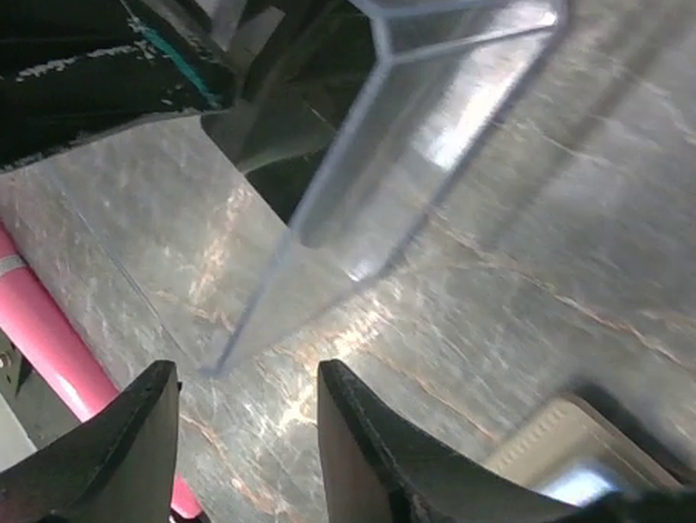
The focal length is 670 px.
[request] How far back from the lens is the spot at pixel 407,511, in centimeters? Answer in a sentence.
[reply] In camera coordinates, the spot at pixel 407,511 has a depth of 6.9 centimeters.
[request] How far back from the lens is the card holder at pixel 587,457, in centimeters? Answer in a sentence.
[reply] In camera coordinates, the card holder at pixel 587,457 has a depth of 16.2 centimeters.
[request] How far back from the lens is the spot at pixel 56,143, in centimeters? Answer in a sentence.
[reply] In camera coordinates, the spot at pixel 56,143 has a depth of 15.6 centimeters.
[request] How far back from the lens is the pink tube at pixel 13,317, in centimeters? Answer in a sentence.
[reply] In camera coordinates, the pink tube at pixel 13,317 has a depth of 34.1 centimeters.
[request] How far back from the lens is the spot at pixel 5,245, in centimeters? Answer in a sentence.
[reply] In camera coordinates, the spot at pixel 5,245 has a depth of 35.4 centimeters.
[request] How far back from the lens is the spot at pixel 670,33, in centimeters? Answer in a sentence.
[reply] In camera coordinates, the spot at pixel 670,33 has a depth of 13.2 centimeters.
